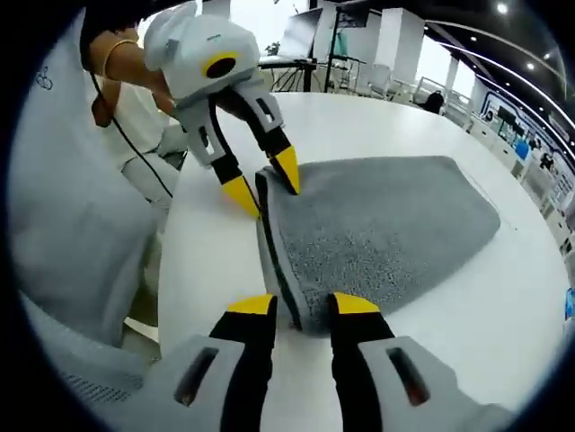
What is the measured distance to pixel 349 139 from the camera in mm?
321

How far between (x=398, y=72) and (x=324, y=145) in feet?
14.163

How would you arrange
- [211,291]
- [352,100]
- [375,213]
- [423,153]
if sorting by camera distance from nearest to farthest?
[211,291] < [375,213] < [423,153] < [352,100]

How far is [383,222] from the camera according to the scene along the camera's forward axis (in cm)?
17.5

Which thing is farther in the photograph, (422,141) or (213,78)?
(422,141)

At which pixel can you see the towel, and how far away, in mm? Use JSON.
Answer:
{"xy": [387, 229], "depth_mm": 169}

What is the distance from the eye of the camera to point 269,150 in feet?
0.564

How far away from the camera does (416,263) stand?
5.75 inches

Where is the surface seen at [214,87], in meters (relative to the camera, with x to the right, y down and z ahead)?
(-0.066, -0.098, 0.120)

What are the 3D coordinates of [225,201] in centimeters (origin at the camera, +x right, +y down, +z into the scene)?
(-7.8, -1.0, 20.0)

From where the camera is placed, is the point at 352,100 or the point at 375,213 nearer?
the point at 375,213

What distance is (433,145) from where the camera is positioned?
37.5cm

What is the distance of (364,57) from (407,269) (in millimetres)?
5088

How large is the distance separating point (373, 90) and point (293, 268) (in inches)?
134.11

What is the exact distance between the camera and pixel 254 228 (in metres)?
0.178

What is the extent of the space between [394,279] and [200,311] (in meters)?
0.159

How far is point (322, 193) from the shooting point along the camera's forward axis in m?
0.196

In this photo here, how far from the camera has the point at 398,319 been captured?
0.395 feet
